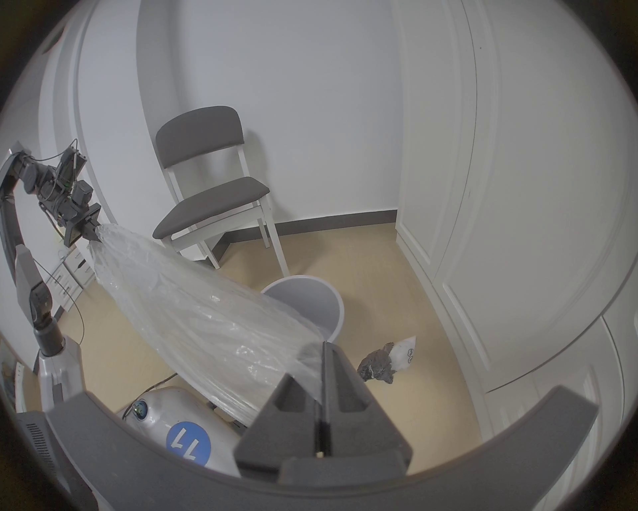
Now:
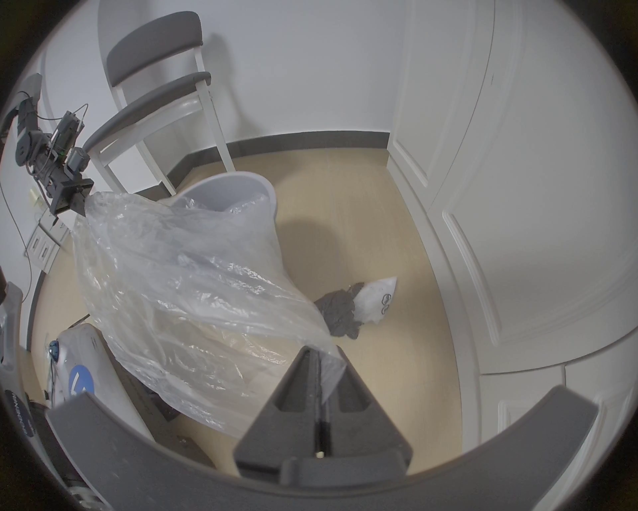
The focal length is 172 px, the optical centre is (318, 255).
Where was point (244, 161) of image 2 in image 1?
hidden
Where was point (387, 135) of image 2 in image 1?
[393, 214]
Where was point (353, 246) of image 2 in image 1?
[380, 315]
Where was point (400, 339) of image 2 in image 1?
[424, 379]
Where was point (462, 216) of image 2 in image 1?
[456, 287]
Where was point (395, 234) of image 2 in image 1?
[411, 301]
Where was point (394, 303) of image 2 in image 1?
[416, 354]
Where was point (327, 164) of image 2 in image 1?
[348, 244]
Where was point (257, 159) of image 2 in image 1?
[289, 240]
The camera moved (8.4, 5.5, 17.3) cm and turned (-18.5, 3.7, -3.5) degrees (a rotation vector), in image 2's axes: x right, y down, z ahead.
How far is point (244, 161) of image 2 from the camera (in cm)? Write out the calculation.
In image 1: hidden, so can't triangulate
Depth by eye ≈ 78.4 cm
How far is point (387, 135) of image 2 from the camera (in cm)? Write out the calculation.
In image 1: (393, 214)
Lens distortion: too large to triangulate
Depth by eye ≈ 73.0 cm
